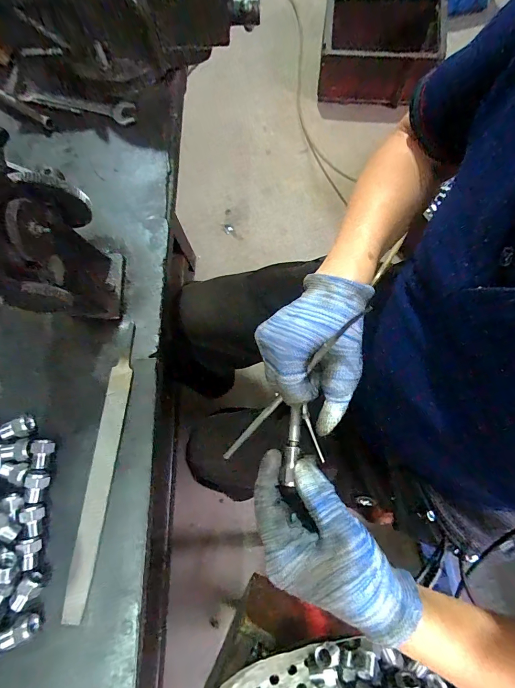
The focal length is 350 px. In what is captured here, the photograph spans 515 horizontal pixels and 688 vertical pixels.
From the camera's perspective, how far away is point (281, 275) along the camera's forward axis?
54.1 centimetres

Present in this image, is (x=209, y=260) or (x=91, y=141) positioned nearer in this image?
(x=91, y=141)

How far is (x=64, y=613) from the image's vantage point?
0.345 metres

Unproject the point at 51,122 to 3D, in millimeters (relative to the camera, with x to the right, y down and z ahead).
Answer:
(-279, -300, 480)

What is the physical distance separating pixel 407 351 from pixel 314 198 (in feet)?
3.018

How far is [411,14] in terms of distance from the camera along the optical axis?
1.195 metres

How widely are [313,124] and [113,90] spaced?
87.3cm

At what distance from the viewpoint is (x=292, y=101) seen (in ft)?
3.960

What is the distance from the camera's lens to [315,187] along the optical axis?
112.7 centimetres

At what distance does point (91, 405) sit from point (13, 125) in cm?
40.9

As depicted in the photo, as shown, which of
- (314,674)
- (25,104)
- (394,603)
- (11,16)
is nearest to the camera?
(394,603)

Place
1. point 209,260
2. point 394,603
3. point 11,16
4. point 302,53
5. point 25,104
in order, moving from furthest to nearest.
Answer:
point 302,53 > point 209,260 > point 25,104 > point 11,16 > point 394,603

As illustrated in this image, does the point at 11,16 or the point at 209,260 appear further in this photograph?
the point at 209,260

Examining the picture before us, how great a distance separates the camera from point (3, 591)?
13.20 inches

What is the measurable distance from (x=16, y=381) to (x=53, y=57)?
44.4 cm

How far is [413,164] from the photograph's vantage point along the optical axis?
12.89 inches

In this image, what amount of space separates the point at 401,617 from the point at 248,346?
0.396m

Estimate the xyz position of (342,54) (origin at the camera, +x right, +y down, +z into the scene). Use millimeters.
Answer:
(261, -888, 1085)

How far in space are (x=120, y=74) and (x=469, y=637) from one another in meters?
0.695

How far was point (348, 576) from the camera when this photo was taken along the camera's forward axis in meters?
0.221

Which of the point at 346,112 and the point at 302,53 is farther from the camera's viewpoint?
the point at 302,53

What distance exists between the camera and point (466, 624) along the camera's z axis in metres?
0.237

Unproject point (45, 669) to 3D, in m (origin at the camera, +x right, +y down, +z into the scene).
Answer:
(-0.201, 0.308, 0.335)
